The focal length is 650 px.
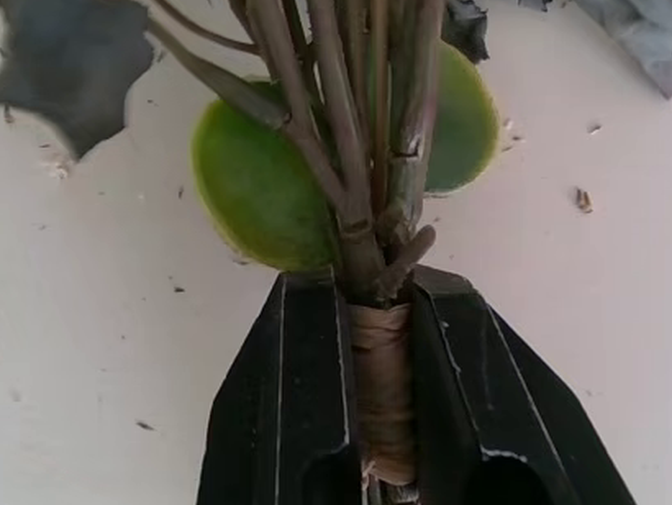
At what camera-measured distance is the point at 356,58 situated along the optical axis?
0.08m

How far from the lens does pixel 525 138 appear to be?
0.12 metres

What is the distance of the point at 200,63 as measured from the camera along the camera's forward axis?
0.09 metres

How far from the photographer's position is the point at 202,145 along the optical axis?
0.302 ft

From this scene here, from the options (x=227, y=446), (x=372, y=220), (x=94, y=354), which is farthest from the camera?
(x=94, y=354)

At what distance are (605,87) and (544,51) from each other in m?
0.01

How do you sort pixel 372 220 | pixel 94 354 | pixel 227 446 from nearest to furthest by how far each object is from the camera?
pixel 227 446, pixel 372 220, pixel 94 354

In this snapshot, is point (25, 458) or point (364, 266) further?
point (25, 458)

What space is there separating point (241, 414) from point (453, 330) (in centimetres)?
2.7

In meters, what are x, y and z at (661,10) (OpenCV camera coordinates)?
(0.061, -0.045, 0.121)

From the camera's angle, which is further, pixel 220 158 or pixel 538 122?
pixel 538 122

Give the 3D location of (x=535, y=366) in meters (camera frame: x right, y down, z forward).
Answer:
(0.022, 0.013, 0.073)

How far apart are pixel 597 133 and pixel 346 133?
6.2 centimetres

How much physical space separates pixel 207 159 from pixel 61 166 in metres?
0.04

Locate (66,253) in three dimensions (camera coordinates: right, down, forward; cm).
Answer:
(-5.0, 0.0, 11.8)

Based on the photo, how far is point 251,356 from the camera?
74 millimetres

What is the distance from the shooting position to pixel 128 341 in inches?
4.68

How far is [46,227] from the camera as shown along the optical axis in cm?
11.8

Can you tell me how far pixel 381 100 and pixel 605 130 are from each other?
0.06 metres

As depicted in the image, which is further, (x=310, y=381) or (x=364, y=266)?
(x=364, y=266)

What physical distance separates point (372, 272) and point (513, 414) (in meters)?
0.03

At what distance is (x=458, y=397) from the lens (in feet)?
0.23

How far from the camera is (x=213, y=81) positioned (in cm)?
8.6
